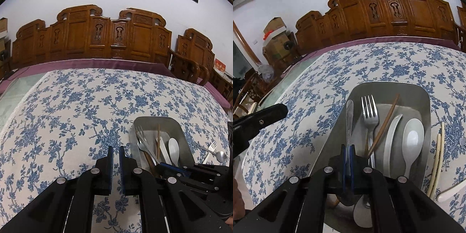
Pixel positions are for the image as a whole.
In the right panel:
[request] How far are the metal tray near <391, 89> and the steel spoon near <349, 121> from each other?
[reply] approximately 93 mm
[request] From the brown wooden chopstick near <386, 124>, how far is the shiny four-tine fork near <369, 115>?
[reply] approximately 37 mm
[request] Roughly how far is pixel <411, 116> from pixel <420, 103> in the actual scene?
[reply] approximately 30 mm
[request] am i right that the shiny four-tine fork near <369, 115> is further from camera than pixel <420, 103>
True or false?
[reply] true
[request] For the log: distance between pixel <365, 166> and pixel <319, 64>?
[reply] approximately 539 mm
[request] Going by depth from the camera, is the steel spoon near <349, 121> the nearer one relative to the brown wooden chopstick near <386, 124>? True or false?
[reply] true
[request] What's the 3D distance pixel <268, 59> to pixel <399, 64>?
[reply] approximately 2040 mm
